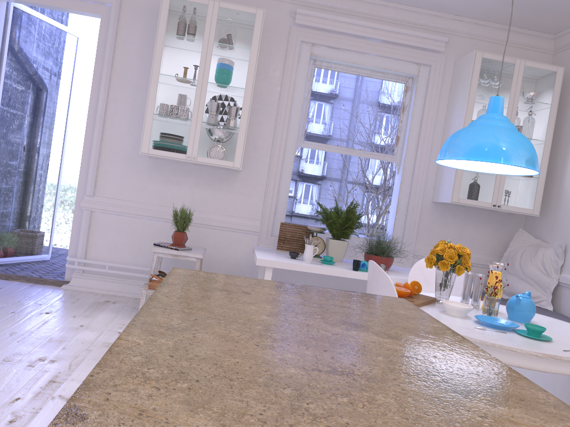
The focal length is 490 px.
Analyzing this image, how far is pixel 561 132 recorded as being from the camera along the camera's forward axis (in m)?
4.38

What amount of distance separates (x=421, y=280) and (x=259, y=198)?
1690mm

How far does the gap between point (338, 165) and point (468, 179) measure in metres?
3.77

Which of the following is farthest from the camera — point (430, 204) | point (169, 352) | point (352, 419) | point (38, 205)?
point (38, 205)

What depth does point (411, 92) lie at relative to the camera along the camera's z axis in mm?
4672

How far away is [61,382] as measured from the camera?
244 cm

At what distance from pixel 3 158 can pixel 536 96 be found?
4.80 m

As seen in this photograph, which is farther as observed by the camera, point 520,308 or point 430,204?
point 430,204

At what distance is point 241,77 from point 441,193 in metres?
2.03

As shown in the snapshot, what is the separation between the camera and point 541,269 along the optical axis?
165 inches

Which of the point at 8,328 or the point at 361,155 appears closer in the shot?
the point at 8,328

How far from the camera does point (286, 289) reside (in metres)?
1.26

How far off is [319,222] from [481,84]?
4.07 metres

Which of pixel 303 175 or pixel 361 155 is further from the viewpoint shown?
pixel 303 175

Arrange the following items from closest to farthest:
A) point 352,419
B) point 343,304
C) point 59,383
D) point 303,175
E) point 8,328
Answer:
point 352,419
point 343,304
point 59,383
point 8,328
point 303,175

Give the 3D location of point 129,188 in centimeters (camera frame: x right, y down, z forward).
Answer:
(-136, -22, 433)

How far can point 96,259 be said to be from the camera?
171 inches

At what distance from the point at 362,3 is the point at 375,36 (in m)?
0.33

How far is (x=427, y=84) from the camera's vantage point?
459 centimetres

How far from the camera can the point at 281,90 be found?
440cm

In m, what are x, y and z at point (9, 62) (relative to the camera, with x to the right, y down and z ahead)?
(-2.50, -1.37, 4.47)

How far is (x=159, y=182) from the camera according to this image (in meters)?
4.35

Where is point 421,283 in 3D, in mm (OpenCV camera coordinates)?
(936, 482, 3381)
